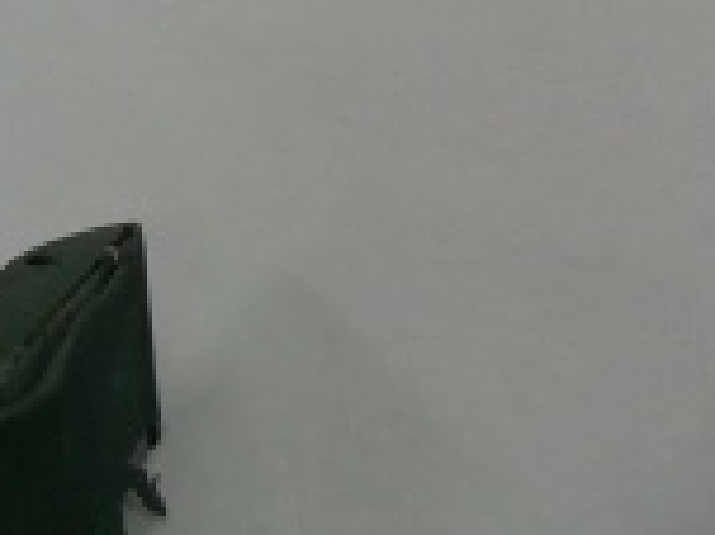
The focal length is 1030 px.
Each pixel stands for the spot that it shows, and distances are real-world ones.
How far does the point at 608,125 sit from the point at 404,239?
28 millimetres

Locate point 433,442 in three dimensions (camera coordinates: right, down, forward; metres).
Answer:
(0.008, 0.018, 0.104)

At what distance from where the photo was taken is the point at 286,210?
11.8cm

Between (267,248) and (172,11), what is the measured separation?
37 mm

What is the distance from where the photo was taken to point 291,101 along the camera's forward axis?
0.124 m

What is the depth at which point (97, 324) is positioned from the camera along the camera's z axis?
80 millimetres

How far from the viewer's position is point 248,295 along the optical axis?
4.45 inches

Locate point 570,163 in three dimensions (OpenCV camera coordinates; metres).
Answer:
(0.025, -0.012, 0.117)

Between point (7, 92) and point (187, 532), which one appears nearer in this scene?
point (187, 532)

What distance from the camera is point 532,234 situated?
11.4 cm

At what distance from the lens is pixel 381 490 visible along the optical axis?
0.102 metres

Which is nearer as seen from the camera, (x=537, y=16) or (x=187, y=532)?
(x=187, y=532)

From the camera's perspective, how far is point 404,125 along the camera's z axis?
0.398ft

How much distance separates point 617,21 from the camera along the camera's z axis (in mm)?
126

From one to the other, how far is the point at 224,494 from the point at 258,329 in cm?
1.8

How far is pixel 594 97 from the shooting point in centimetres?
12.1

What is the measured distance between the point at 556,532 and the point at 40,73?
0.082m

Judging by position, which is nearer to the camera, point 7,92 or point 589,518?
point 589,518

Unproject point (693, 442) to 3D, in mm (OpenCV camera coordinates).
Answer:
(34, 18, 102)

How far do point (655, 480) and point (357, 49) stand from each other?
6.2 cm
